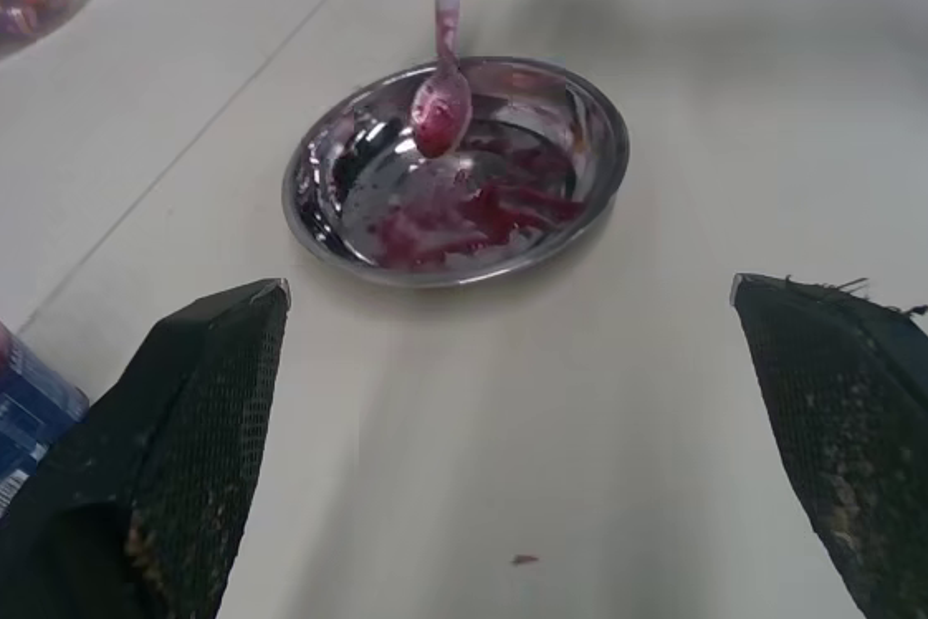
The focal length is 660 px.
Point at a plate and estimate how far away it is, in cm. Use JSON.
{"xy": [602, 179], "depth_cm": 24.5}
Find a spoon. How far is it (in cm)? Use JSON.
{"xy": [444, 108], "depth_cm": 28.2}
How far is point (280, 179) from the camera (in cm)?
31.1
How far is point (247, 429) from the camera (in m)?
0.08
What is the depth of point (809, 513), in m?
0.08
